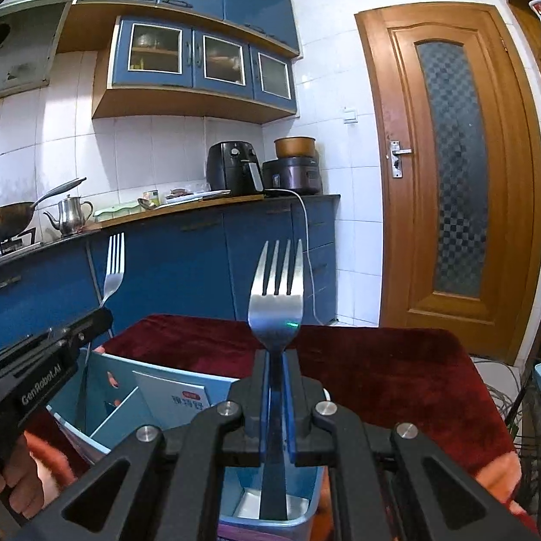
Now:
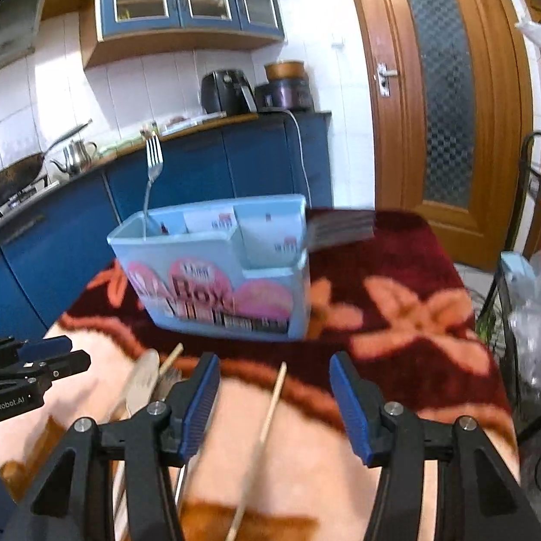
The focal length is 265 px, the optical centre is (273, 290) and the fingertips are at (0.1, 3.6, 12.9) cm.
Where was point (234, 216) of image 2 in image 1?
[204, 395]
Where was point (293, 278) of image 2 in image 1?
[296, 526]
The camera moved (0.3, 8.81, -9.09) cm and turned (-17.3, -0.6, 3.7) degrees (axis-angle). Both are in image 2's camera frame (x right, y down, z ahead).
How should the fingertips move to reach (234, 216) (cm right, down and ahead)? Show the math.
Match in image 1: (204, 395)
Lens distortion: too large to triangulate
Estimated depth ≈ 23.7 cm
Right of the camera ≈ -3.7 cm
Down from the camera ≈ -6.9 cm
Offset = (right, down, depth) - fingertips = (-3.7, -6.9, 23.7) - (0.1, 3.6, 12.9) = (-3.8, -10.5, 10.8) cm
Would closing now pinch that exact spot? no
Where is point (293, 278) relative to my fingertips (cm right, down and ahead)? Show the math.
Match in image 1: (296, 526)
Lens distortion: too large to triangulate
Estimated depth ≈ 20.1 cm
Right of the camera = (x - centre x) · depth / focal length = (293 - 273) · 20.1 / 265 = 1.5 cm
Down from the camera = (y - centre y) · depth / focal length = (278 - 290) · 20.1 / 265 = -0.9 cm
Offset = (right, down, depth) - fingertips = (1.5, -0.9, 20.1) - (0.1, 3.6, 12.9) = (1.4, -4.5, 7.2) cm
Would closing now pinch that exact spot? no
